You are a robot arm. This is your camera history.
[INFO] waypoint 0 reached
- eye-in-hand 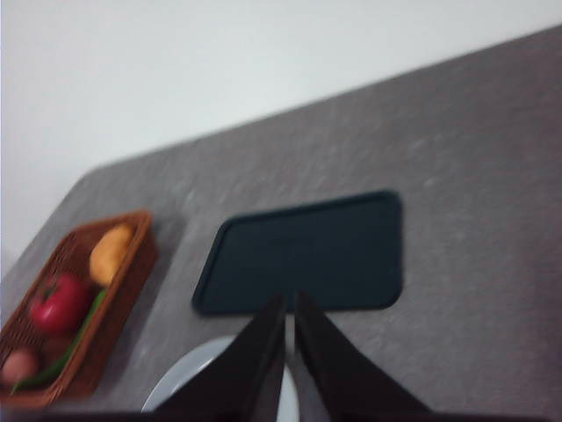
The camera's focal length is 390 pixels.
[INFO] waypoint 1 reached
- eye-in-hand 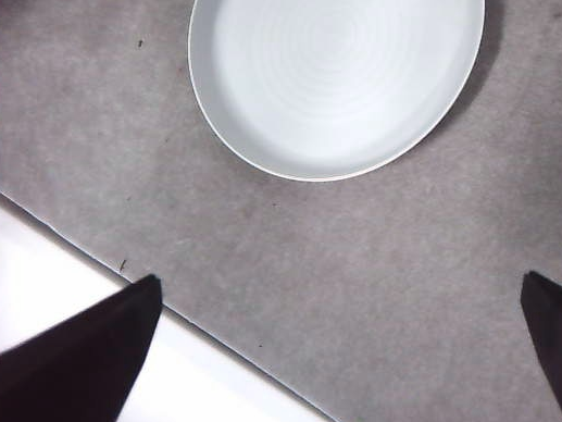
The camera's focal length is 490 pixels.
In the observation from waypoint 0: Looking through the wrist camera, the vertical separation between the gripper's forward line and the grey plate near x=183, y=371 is 25 cm down.
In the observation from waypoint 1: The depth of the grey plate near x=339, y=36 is 30 cm.
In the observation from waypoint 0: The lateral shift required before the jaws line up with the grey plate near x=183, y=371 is 12 cm to the left.
